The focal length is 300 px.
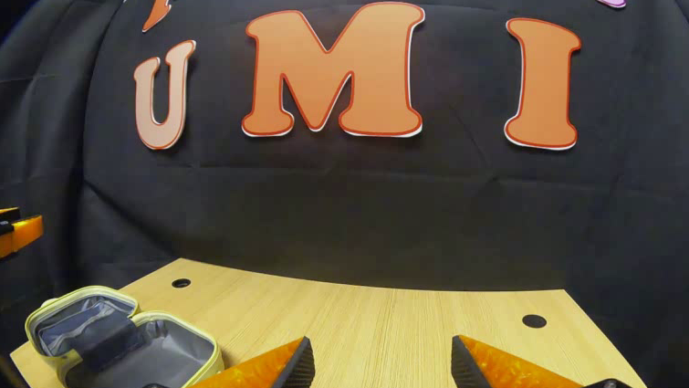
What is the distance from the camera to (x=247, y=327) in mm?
488

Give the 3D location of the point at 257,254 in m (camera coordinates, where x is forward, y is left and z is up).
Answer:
(0.679, 0.212, -0.160)

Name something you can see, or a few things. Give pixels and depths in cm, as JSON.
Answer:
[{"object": "pale wood-grain counter", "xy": [384, 332], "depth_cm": 47.1}]

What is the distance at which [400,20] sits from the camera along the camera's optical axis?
432 millimetres

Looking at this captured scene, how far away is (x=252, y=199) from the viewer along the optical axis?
24.54 inches

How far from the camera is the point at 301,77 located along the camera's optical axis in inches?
19.91

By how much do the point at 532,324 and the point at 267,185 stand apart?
625 millimetres

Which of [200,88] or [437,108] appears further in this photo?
[200,88]

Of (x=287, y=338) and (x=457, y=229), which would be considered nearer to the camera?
(x=287, y=338)

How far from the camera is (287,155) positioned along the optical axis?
0.567 m

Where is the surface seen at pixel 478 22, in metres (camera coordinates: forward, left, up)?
(0.400, -0.221, 0.354)

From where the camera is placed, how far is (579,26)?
1.102 ft

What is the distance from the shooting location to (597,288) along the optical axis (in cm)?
48.0

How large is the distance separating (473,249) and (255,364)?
1.746ft

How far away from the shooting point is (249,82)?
0.537m

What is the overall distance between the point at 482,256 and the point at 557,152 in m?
0.284

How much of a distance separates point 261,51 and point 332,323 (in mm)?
612
